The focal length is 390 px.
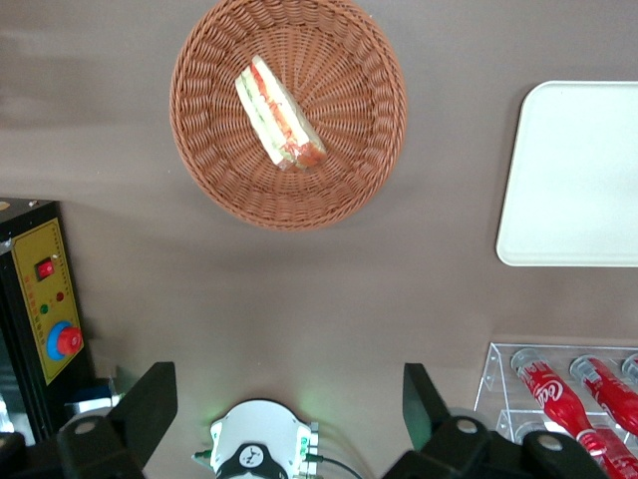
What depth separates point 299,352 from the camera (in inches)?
26.63

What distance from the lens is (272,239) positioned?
597 mm

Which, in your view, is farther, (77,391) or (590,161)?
(77,391)

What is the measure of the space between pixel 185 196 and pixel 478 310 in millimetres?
501

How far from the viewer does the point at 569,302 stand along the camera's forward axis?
0.635 metres

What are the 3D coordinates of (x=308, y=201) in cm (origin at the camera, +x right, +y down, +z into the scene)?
(-1.9, -6.2, 54.9)

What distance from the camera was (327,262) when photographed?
61.1 cm

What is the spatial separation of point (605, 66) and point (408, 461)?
2.013 feet

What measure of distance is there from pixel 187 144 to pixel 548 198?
51.5 cm

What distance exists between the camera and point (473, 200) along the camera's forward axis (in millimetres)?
571

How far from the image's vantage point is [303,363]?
0.686 meters

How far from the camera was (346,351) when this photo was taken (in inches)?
26.57

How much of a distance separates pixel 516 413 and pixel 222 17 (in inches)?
31.35

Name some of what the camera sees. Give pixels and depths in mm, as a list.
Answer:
- basket (210, 161): 522 mm
- sandwich (277, 112): 433 mm

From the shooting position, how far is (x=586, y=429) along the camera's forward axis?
52.8 cm

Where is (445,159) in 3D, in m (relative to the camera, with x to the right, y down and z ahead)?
(0.175, -0.122, 0.549)

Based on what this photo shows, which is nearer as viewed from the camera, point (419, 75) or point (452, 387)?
point (419, 75)

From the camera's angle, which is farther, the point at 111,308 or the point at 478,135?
the point at 111,308
